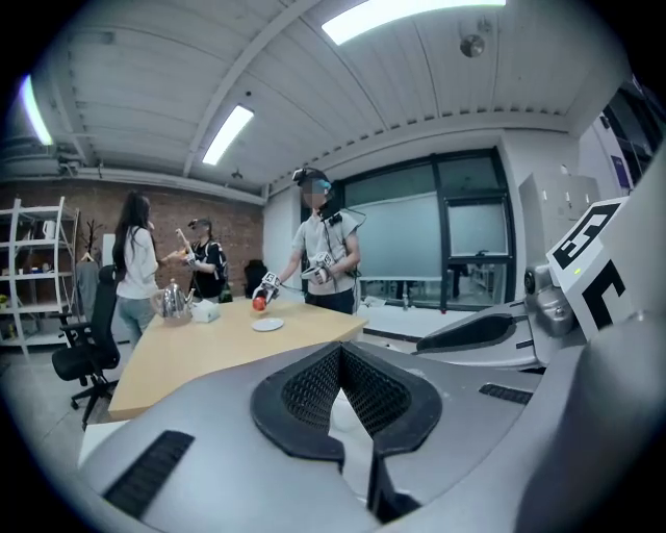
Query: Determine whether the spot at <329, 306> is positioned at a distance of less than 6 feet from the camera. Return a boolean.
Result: True
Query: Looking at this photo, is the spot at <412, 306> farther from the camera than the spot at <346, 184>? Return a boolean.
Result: False
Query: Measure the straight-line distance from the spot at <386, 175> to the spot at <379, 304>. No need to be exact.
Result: 7 feet
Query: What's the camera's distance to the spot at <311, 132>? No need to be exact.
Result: 6 feet
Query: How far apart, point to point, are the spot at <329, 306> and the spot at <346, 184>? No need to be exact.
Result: 8 feet
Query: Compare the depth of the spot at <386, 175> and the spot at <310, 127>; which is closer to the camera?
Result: The spot at <310, 127>
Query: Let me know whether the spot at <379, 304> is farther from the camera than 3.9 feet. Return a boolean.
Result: True
